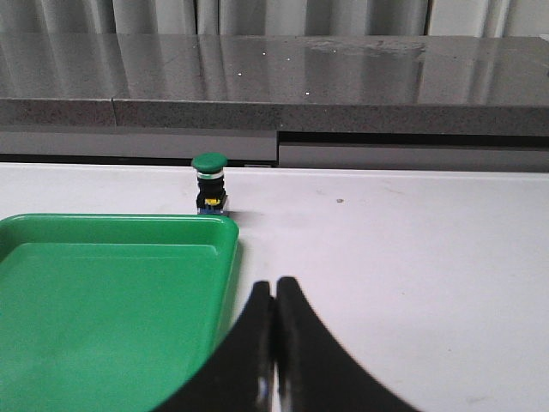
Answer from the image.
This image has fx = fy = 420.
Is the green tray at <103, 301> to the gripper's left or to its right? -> Left, as far as I can tell.
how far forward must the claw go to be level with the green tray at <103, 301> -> 22 centimeters forward.
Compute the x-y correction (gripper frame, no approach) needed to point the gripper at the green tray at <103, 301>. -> Move 15 centimeters left and 14 centimeters down.
